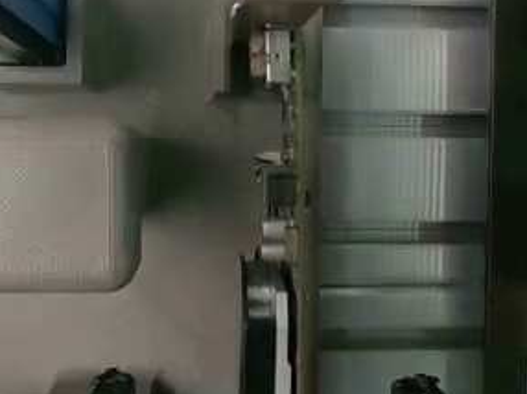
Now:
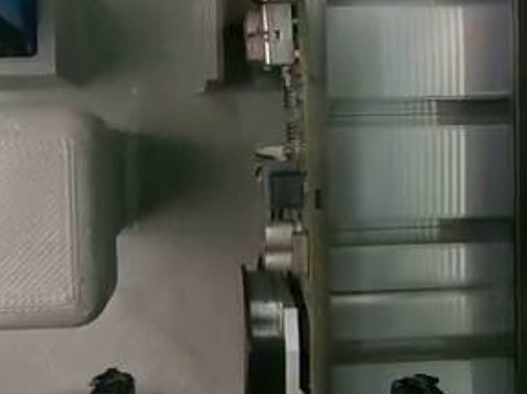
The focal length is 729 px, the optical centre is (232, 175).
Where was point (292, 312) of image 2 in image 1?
[282, 295]
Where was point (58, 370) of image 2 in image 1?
[70, 351]
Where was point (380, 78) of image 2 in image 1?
[370, 92]
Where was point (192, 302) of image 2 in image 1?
[195, 290]
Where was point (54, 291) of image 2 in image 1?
[95, 261]
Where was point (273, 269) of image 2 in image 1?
[268, 260]
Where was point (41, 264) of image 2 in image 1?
[85, 239]
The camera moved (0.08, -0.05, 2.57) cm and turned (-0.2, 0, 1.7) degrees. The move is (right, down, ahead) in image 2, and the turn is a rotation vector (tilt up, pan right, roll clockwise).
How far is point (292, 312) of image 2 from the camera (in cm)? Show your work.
Match in image 1: (282, 295)
Lens distortion: small
Corrected for the turn = (282, 295) rotated by (0.2, 0, -1.7) degrees = (285, 291)
Parallax in y = 291 - 312 = -21 px
Pixels from centre = 291 - 175 = 116 px
Depth = (focal length × move down - pixels from centre × move ahead) / parallax = (729 × (-0.05) - 116 × 2.57) / (-21) = (-36.45 - 298.12) / (-21) = -334.57 / (-21) = 15.9 cm
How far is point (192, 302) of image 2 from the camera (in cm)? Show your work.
Match in image 1: (195, 290)
Lens distortion: small
Corrected for the turn = (195, 290) rotated by (0.2, 0, -1.7) degrees = (198, 288)
Parallax in y = 288 - 302 = -14 px
Pixels from centre = 288 - 175 = 113 px
Depth = (focal length × move down - pixels from centre × move ahead) / parallax = (729 × (-0.05) - 113 × 2.57) / (-14) = (-36.45 - 290.41) / (-14) = -326.86 / (-14) = 23.3 cm
